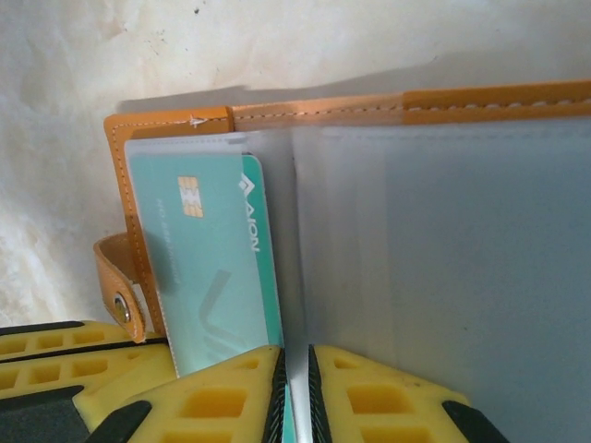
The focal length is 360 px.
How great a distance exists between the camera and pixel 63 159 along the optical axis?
156 millimetres

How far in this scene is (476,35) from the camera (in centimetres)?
6.1

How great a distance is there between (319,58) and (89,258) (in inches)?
5.78

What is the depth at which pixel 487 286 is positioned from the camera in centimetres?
6.0

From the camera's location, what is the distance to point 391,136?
6.5 cm

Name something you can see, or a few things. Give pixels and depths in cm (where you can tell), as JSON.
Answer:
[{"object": "teal credit card", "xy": [217, 267], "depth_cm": 9.5}, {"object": "clear sleeve", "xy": [443, 277]}]

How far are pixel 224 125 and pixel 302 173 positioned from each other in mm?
29

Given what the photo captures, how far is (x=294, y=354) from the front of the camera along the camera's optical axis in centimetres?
9.4

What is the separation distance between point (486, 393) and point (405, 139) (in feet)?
0.159

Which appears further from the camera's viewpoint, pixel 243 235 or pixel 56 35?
pixel 56 35

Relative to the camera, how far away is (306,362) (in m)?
0.094

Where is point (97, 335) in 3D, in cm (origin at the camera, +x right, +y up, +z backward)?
(-7.7, -4.3, -13.9)

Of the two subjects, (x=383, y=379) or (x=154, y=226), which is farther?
(x=154, y=226)

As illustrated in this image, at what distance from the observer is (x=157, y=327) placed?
0.139 m

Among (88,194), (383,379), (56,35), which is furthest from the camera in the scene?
(88,194)

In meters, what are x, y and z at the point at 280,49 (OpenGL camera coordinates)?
(-0.004, 0.040, -0.082)

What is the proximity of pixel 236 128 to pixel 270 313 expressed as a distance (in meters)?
0.048

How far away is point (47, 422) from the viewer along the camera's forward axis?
0.098m
